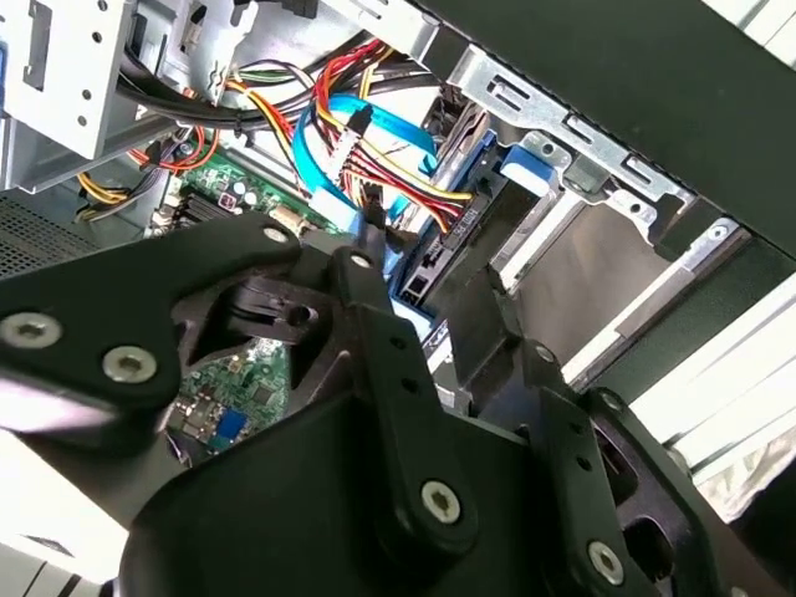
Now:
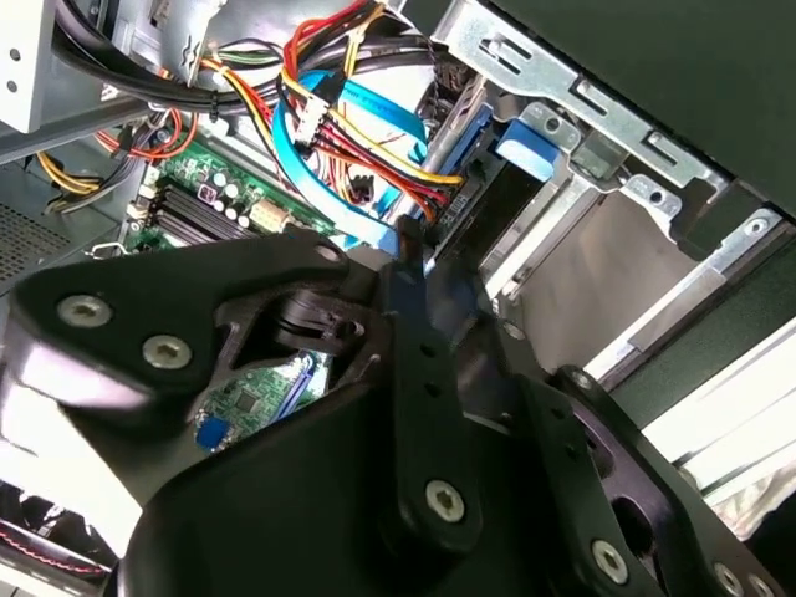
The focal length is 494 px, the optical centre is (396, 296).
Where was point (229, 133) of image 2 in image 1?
[247, 145]
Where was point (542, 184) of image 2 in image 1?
[539, 198]
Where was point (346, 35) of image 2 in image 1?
[367, 67]
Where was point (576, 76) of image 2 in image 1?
[566, 112]
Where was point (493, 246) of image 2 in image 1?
[498, 250]
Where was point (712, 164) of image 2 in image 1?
[678, 183]
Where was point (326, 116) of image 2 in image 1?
[357, 144]
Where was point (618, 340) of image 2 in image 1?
[607, 329]
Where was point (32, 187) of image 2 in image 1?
[61, 197]
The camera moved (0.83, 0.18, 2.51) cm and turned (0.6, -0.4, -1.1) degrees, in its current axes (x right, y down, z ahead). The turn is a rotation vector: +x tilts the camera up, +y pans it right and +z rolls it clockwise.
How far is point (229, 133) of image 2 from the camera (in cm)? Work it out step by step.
Match in image 1: (247, 145)
Lens distortion: small
With the camera's turn undone = (247, 145) rotated by (-0.6, 0.4, 1.1) degrees = (254, 148)
Shift in x = 254 − 229 = 25 px
Pixels from centre = 254 − 396 = -142 px
Depth = (focal length × move right − pixels from centre × move ahead) / shift = (494 × 0.83 − (-142) × 2.51) / 25 = (410.02 − (-356.42)) / 25 = 766.44 / 25 = 30.7 cm
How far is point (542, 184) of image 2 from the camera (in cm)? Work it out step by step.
Match in image 1: (539, 198)
Lens distortion: small
With the camera's turn undone = (539, 198) rotated by (-0.6, 0.4, 1.1) degrees = (544, 206)
Shift in y = 206 − 184 = 22 px
Pixels from centre = 206 − 296 = -90 px
Depth = (focal length × move down − pixels from centre × move ahead) / shift = (494 × 0.18 − (-90) × 2.51) / 22 = (88.92 − (-225.9)) / 22 = 314.82 / 22 = 14.3 cm
